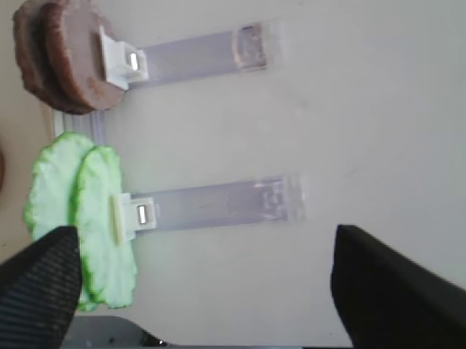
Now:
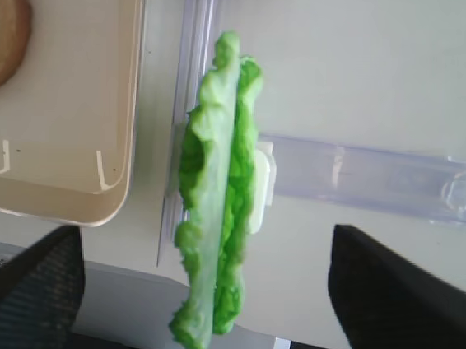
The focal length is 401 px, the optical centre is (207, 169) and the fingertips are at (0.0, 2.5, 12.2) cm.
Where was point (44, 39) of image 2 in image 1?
[12, 172]
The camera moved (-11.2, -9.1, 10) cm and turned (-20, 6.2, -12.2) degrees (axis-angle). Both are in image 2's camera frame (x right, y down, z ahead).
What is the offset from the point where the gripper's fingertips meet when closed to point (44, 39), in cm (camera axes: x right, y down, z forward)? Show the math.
Same point in image 1: (12, 172)
Lens distortion: small
Corrected for the turn = (12, 172) rotated by (20, -6.2, 12.2) degrees = (-44, -32)
Disparity in x = -44 - 44 = -88 px
Pixels from centre = -44 - 207 = -251 px
Depth = (focal length × move right - pixels from centre × move ahead) / disparity = (401 × (-11.2) - (-251) × 10) / (-88) = (-4491.2 - (-2510)) / (-88) = -1981.2 / (-88) = 22.5 cm
Right of the camera = (x - centre x) × depth / focal length = (44 - 207) × 22.5 / 401 = -9.1 cm
Down from the camera = (y - centre y) × depth / focal length = (39 - 169) × 22.5 / 401 = -7.3 cm
From the fingertips = (right, down, depth) - fingertips = (-9.1, -7.3, 22.5) - (0.0, 2.5, 12.2) = (-9.1, -9.8, 10.3) cm
Between the fingers? no
